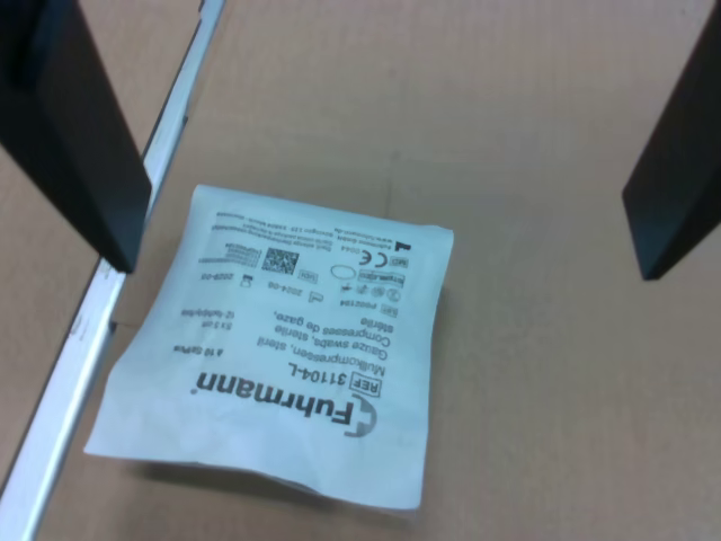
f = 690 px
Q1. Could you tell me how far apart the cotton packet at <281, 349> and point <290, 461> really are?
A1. I get 1.1 in.

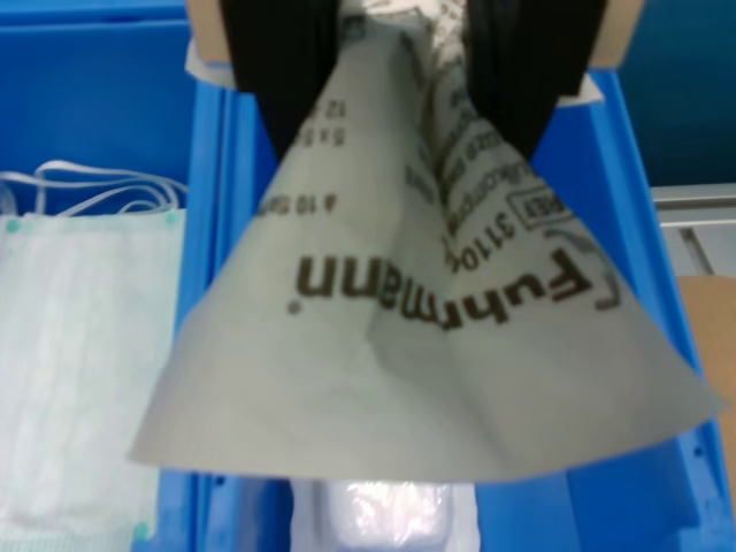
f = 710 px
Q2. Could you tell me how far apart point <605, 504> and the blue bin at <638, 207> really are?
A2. I get 4.5 in.

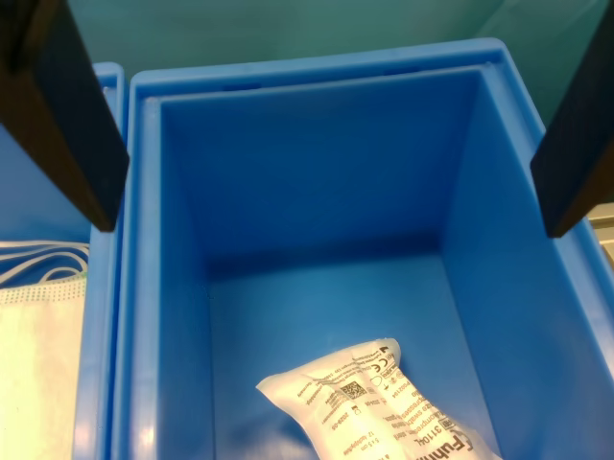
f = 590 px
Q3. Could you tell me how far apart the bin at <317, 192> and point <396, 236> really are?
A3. I get 2.5 in.

